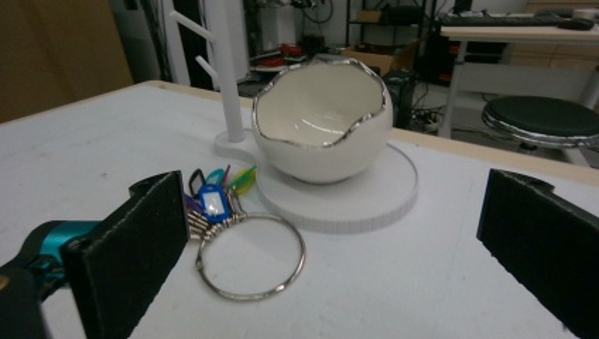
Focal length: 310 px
Q1. depth of the point at (476,136)
A1. It's about 1831 mm away.

Q2. Compare the depth of the point at (308,85) and the point at (140,134). Which is farther?
A2. My answer is the point at (140,134).

Q3. Let me know the depth of the point at (403,72).
A3. Maybe 1739 mm.

Q4. between the point at (482,81) and the point at (506,36) which is further from camera
A4. The point at (482,81), it's more distant.

Q5. Checking: how far is the point at (509,318) from my camera right now?
A5. 189 mm.

Q6. I'd like to know the distance between the point at (403,72) and the point at (140,134).
A6. They're about 1610 mm apart.

Q7. How far from the point at (482,81) is the point at (476,136)?
A7. I'd say 366 mm.

